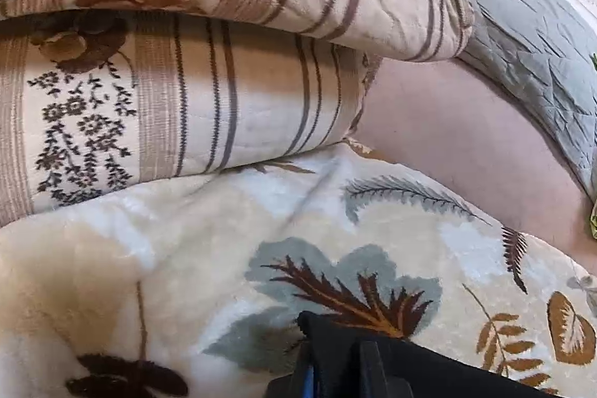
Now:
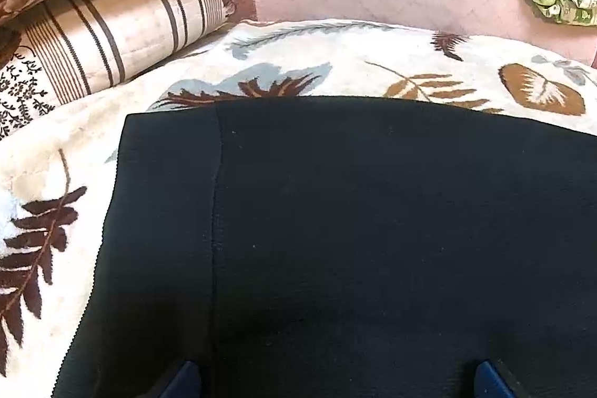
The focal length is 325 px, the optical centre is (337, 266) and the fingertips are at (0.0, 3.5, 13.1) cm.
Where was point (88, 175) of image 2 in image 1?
[173, 345]
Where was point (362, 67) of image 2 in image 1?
[462, 295]
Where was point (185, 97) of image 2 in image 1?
[306, 278]
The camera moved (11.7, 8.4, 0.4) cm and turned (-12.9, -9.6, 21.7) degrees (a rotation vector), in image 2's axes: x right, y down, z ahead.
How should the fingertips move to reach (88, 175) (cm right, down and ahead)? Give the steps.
Match in image 1: (173, 345)
Lens distortion: too large to triangulate
Estimated depth ~ 14.7 cm
Right of the camera ~ -15.0 cm
Down from the camera ~ -5.5 cm
Offset = (right, down, depth) - fingertips = (-15.0, -5.5, 14.7) - (0.0, 3.5, 13.1) = (-15.0, -9.0, 1.6) cm
Would closing now pinch that exact spot? no
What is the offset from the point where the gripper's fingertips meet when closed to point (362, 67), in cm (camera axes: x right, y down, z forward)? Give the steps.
Match in image 1: (462, 295)
Lens distortion: noticeable, but triangulation still works here
With the camera's turn undone = (462, 295) rotated by (12.9, 9.6, -21.7) degrees = (520, 157)
Shift in x = 520 - 362 = 158 px
Pixels from centre = 520 - 337 = 183 px
Depth = (focal length * move right - pixels from centre * move ahead) / shift = (325 * 11.7 - 183 * 0.4) / 158 = (3802.5 - 73.2) / 158 = 3729.3 / 158 = 23.6 cm
Right of the camera ~ 2.1 cm
Down from the camera ~ -16.7 cm
Offset = (right, down, depth) - fingertips = (2.1, -16.7, 23.6) - (0.0, 3.5, 13.1) = (2.1, -20.2, 10.5) cm
Would closing now pinch that exact spot? no
